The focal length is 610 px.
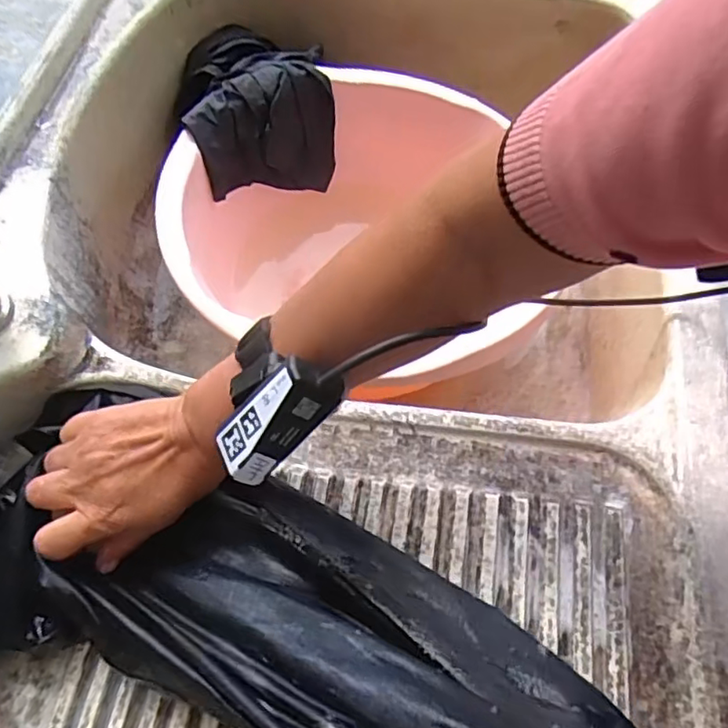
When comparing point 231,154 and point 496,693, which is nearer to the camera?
point 496,693

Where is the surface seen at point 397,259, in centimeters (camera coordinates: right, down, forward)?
(1.5, -4.7, 27.6)

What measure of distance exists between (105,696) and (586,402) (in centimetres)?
41.8

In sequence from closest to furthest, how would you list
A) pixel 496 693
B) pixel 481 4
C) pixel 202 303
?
pixel 496 693 < pixel 202 303 < pixel 481 4

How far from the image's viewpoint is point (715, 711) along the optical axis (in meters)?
0.311

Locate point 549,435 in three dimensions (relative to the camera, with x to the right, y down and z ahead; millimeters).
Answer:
(121, 47, 397)

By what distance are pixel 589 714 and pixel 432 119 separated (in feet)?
1.699

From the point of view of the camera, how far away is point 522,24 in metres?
0.620

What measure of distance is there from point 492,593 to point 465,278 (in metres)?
0.194

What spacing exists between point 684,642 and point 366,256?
10.78 inches

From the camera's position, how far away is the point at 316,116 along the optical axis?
586mm

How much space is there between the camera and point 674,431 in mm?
385

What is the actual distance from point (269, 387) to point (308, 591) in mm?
137

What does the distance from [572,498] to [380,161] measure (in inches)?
16.91

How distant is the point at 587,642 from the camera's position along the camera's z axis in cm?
34.1

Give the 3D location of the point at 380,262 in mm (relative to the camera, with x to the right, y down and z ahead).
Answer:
(7, -47, 283)

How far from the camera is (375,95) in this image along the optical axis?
23.48 inches

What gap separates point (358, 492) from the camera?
402 mm

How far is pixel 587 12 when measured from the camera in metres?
0.594

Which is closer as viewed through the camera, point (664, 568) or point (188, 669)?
point (188, 669)

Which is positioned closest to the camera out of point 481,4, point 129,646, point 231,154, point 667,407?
point 129,646

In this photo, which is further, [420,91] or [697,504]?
[420,91]

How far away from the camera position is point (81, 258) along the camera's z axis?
0.506 m
